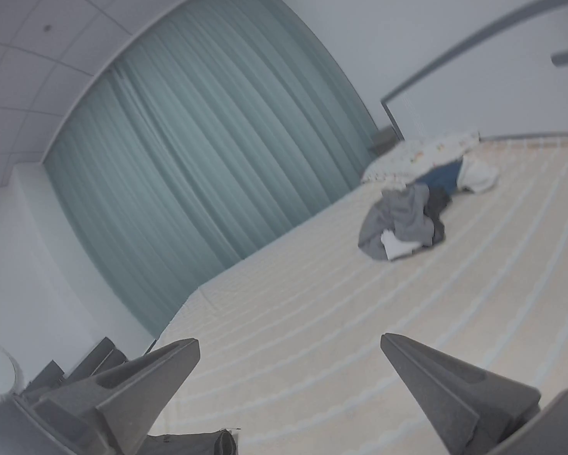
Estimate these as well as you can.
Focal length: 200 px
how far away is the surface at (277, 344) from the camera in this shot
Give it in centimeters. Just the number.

44.3

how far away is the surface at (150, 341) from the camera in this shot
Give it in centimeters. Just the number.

194.3

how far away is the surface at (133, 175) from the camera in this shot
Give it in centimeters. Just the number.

164.2

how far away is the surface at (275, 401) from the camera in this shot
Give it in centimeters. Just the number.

29.5

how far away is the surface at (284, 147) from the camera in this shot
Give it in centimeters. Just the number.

162.1

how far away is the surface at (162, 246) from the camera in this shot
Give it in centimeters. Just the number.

180.2

